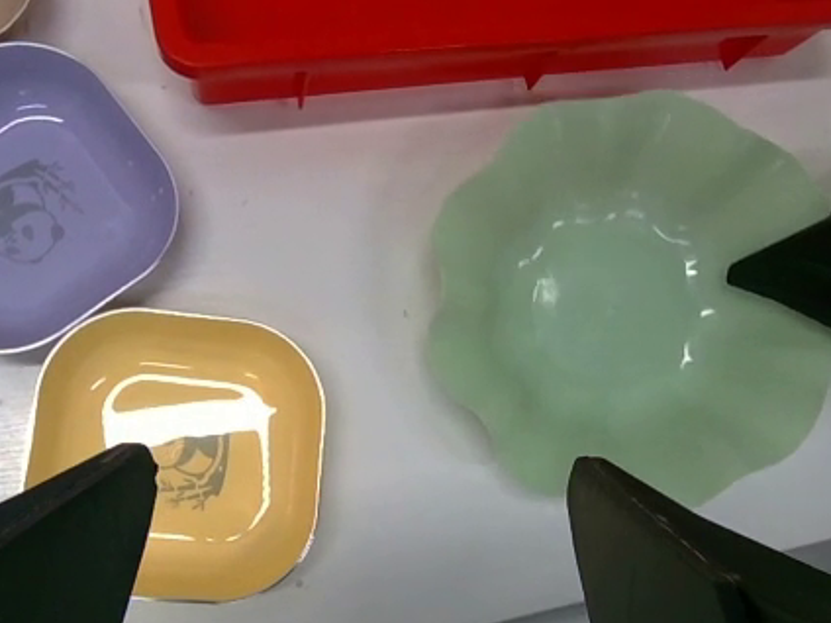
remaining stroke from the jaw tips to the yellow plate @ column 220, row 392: 0.18 meters
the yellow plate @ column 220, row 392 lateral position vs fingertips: left 0.09 meters
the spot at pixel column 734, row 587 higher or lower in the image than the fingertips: lower
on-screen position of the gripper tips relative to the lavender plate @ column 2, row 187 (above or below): below
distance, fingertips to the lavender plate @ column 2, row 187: 0.35 meters
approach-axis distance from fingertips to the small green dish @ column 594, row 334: 0.24 meters
